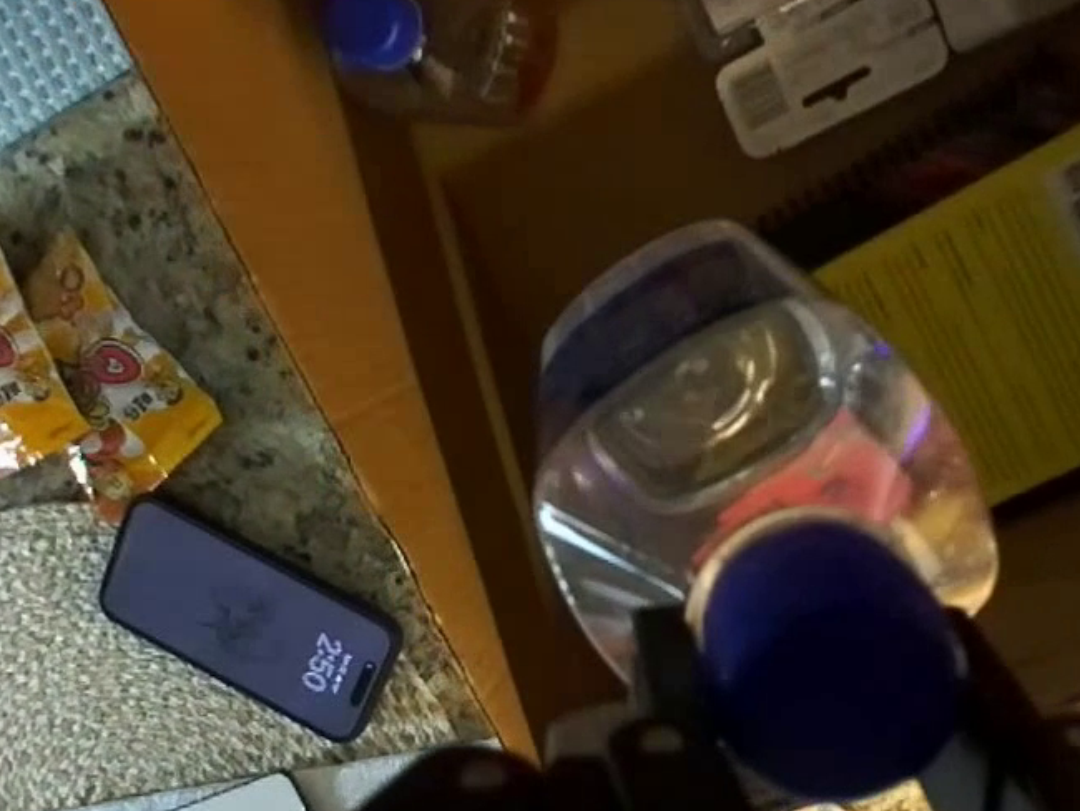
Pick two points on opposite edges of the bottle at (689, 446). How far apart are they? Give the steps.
Physical size ≈ 6.6 cm
Opposite edges: (538, 476), (929, 399)
Size in the image = √((929 - 538)² + (476 - 399)²) = 399 px
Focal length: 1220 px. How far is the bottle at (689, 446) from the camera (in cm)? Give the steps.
Distance = focal length · physical size / size in the image = 1220 · 6.6 / 399 = 20.2 cm
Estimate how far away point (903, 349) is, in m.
0.570
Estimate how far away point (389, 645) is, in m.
0.581
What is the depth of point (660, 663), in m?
0.152
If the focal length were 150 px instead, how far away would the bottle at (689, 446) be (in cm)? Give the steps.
Distance = focal length · physical size / size in the image = 150 · 6.6 / 399 = 2.5 cm
